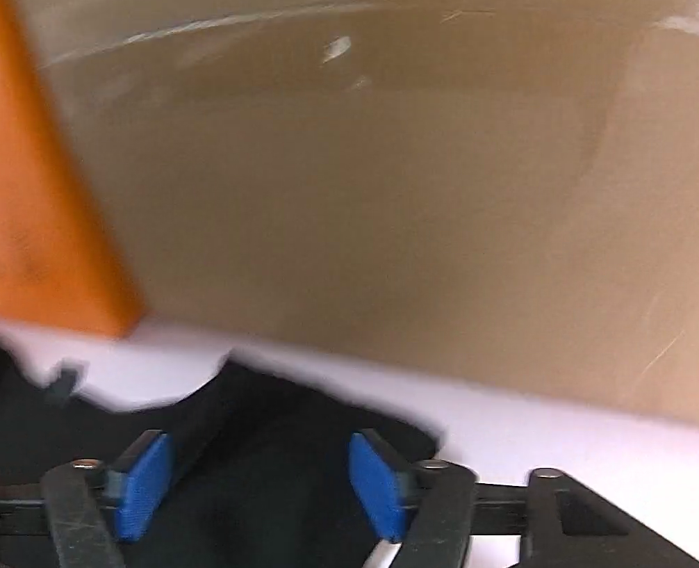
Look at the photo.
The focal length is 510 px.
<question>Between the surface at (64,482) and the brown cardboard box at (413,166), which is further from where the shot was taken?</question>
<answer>The brown cardboard box at (413,166) lies farther out.</answer>
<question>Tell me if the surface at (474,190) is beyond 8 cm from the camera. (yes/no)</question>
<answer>yes</answer>
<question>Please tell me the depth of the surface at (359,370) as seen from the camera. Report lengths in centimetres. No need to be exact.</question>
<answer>The depth is 21 cm.</answer>
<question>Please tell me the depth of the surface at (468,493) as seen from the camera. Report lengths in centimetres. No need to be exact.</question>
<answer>I'd say 8 cm.</answer>
